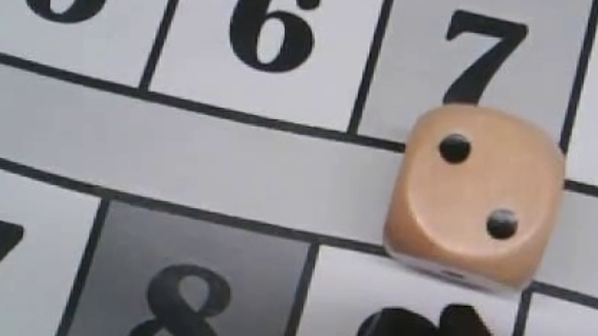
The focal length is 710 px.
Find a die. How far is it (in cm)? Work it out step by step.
Location: (477, 193)
Opposite edges: (398, 172), (555, 218)
Size in the image = √((555 − 398)² + (218 − 172)²) = 164 px
Actual size ≈ 2.9 cm
Distance = focal length × actual size / size in the image = 710 × 2.9 / 164 = 12.6 cm
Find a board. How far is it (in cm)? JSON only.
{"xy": [193, 71], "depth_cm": 15.7}
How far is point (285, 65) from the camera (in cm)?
15.7
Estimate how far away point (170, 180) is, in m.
0.153
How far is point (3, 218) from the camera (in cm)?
15.2
